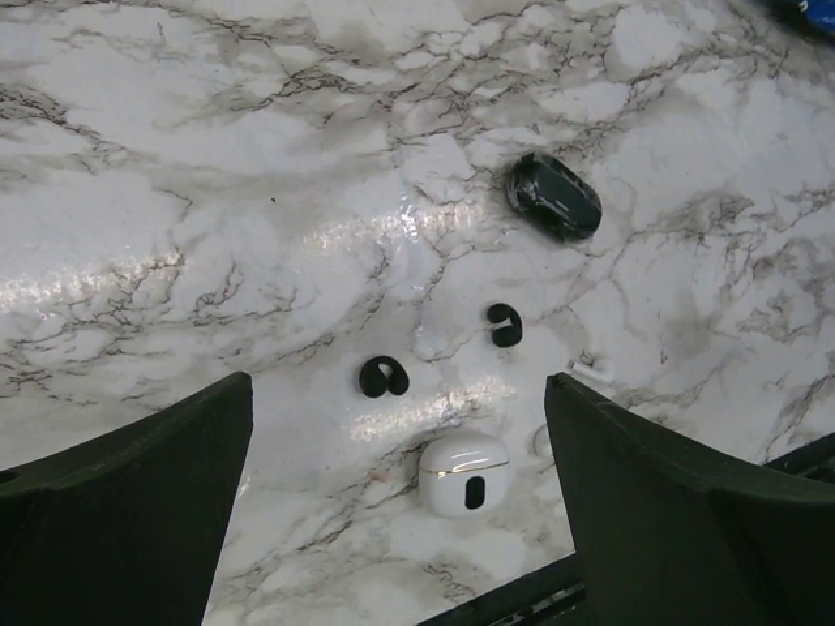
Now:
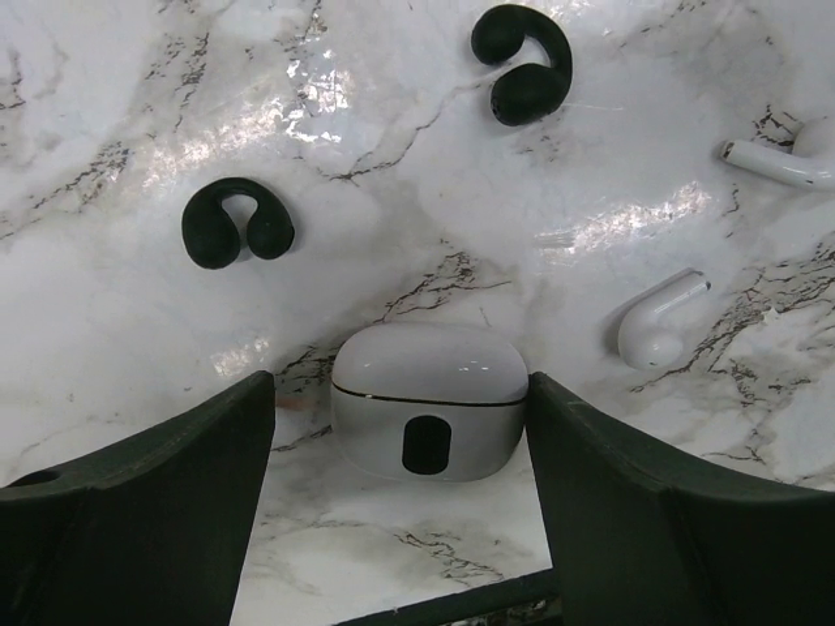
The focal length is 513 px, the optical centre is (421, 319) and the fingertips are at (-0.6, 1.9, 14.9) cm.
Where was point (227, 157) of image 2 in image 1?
[381, 346]
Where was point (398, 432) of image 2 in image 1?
[463, 487]
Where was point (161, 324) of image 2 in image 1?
[325, 427]
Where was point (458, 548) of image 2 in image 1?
[454, 574]
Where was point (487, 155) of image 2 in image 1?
[486, 358]
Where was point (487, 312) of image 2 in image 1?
[481, 429]
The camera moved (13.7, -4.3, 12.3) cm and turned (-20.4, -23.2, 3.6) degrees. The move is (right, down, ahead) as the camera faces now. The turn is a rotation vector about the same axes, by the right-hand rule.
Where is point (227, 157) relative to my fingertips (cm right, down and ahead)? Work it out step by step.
Same point in image 1: (381, 346)
Lens distortion: small
Corrected for the turn = (381, 346) rotated by (20.4, 23.2, -3.6) degrees = (596, 148)
Parallax in x = 596 - 227 = 369 px
Pixels from centre = 596 - 421 = 175 px
Depth = (focal length * move right - pixels from centre * move ahead) / parallax = (513 * 13.7 - 175 * 12.3) / 369 = (7028.1 - 2152.5) / 369 = 4875.6 / 369 = 13.2 cm
Right of the camera = (x - centre x) * depth / focal length = (227 - 421) * 13.2 / 513 = -5.0 cm
Down from the camera = (y - centre y) * depth / focal length = (157 - 319) * 13.2 / 513 = -4.2 cm
From the fingertips = (right, down, depth) - fingertips = (-5.0, -4.2, 13.2) - (-0.6, 1.9, 14.9) = (-4.4, -6.1, -1.7) cm
If I closed now, would that point be between the fingertips? no
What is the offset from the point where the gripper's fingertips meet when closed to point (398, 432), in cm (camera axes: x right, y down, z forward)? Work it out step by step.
Same point in image 1: (463, 487)
Lens distortion: small
Corrected for the turn = (463, 487) rotated by (20.4, 23.2, -3.6) degrees = (692, 295)
Parallax in x = 692 - 398 = 294 px
Pixels from centre = 692 - 421 = 271 px
Depth = (focal length * move right - pixels from centre * move ahead) / parallax = (513 * 13.7 - 271 * 12.3) / 294 = (7028.1 - 3333.3) / 294 = 3694.8 / 294 = 12.6 cm
Right of the camera = (x - centre x) * depth / focal length = (398 - 421) * 12.6 / 513 = -0.6 cm
Down from the camera = (y - centre y) * depth / focal length = (432 - 319) * 12.6 / 513 = 2.8 cm
From the fingertips = (right, down, depth) - fingertips = (-0.6, 2.8, 12.6) - (-0.6, 1.9, 14.9) = (0.0, 0.9, -2.3) cm
If I closed now, would that point be between the fingertips? maybe
